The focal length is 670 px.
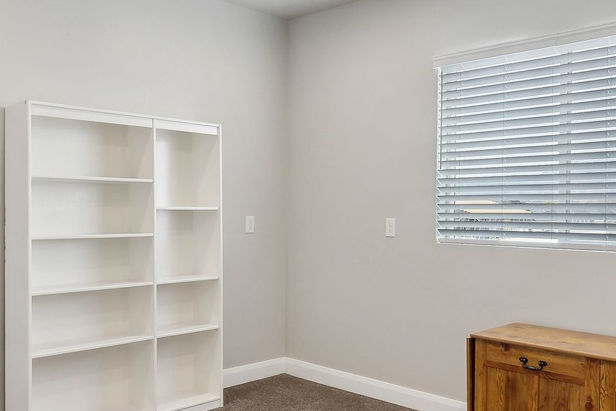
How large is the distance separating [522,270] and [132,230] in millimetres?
2324

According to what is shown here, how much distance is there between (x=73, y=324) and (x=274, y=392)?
58.1 inches

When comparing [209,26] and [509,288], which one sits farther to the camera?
[209,26]

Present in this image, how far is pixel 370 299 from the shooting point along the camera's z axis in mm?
4586

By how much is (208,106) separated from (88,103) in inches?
34.8

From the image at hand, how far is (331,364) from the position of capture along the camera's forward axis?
4.84 meters

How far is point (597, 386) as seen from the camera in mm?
2898

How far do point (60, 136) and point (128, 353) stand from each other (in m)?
1.37

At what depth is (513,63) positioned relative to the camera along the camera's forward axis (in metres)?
3.87

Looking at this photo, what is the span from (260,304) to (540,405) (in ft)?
7.86

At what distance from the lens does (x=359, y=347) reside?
4.65m

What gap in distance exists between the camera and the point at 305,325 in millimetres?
5029

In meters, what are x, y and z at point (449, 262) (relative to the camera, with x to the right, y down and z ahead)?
(0.88, 0.35, 4.14)

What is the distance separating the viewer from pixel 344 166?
4.77 m

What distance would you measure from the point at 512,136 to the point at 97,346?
2.65 meters

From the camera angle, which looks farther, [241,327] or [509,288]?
[241,327]

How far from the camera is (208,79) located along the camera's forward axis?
4.71 m

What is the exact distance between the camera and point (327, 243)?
16.0 feet

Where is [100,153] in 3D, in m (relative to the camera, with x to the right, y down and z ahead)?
(-1.25, -0.31, 4.08)

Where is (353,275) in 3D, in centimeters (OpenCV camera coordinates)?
(32, 49, 470)

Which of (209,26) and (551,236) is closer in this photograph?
(551,236)
